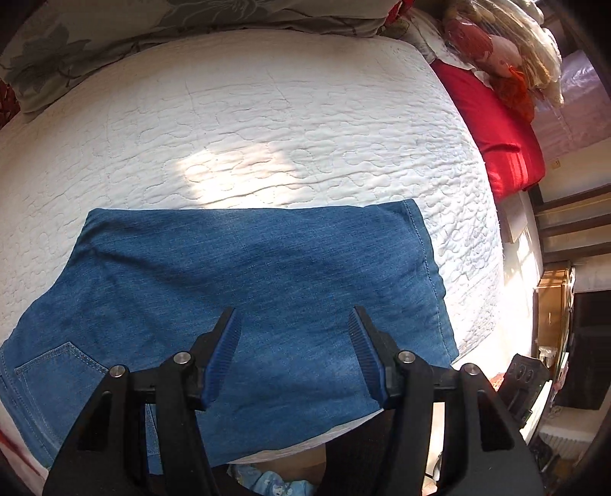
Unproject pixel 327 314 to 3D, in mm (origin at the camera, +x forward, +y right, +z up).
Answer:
(200, 29, -55)

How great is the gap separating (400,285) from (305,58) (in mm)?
310

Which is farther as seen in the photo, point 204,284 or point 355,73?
point 355,73

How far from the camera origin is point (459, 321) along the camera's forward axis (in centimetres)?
28.3

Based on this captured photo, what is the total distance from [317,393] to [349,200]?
198 mm

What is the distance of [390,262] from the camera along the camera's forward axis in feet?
0.702

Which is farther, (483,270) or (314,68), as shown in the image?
(483,270)

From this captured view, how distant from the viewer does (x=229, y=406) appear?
0.179m

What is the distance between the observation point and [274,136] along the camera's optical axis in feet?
0.716

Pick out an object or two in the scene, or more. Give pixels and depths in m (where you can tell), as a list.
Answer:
- blue jeans [244, 289]: 0.182 m
- white quilted bedspread [267, 126]: 0.217 m
- grey floral pillow [114, 23]

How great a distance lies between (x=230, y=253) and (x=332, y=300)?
0.309ft

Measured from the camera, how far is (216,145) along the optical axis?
20.0 cm

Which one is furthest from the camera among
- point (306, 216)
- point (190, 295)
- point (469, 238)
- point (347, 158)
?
point (469, 238)

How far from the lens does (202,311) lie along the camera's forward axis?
17.1cm

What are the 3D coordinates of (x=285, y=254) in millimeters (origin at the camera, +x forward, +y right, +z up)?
(190, -7, -3)

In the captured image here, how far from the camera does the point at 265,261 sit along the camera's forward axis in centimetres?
18.6

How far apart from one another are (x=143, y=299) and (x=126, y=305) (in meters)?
0.018

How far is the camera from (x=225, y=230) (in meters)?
0.184
